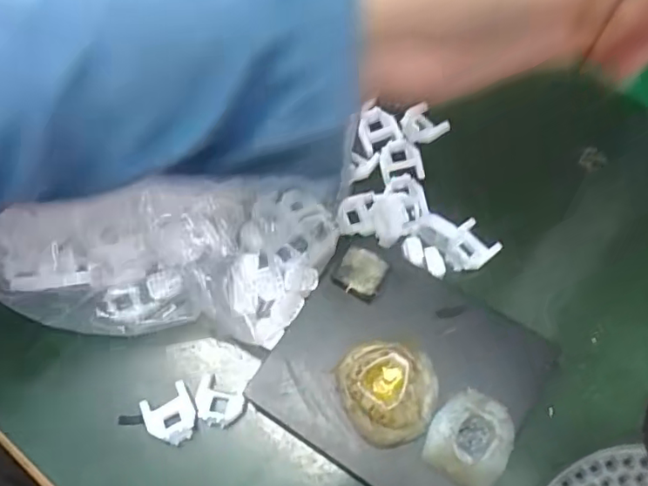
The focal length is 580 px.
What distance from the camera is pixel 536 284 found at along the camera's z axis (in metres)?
0.287

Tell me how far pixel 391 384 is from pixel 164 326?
0.365 ft

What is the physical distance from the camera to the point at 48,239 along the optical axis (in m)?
0.277

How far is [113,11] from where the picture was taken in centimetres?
18.4

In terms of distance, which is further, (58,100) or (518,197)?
(518,197)

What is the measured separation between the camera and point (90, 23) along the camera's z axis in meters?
0.181

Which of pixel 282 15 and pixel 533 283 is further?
pixel 533 283

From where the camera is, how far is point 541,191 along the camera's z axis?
12.19 inches

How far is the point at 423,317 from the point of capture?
0.831 ft

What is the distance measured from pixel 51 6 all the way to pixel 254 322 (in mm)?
153

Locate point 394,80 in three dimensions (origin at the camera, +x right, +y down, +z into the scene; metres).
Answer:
(0.023, -0.054, 0.192)

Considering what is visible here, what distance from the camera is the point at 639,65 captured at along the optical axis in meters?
0.212

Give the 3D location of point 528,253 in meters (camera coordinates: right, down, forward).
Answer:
(0.104, 0.006, 0.292)

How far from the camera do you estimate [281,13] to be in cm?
17.1

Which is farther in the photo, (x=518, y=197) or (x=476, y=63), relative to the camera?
(x=518, y=197)

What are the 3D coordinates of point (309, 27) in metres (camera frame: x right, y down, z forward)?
(-0.004, -0.065, 0.173)

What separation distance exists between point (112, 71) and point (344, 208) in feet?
0.459

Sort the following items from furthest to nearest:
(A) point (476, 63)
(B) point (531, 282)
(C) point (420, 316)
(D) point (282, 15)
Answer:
1. (B) point (531, 282)
2. (C) point (420, 316)
3. (A) point (476, 63)
4. (D) point (282, 15)

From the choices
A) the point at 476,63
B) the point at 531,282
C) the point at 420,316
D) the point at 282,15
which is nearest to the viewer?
the point at 282,15

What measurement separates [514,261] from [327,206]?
98mm

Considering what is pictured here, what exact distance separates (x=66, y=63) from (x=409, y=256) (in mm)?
167

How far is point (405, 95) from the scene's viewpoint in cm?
20.3

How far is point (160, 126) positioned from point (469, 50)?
0.353ft
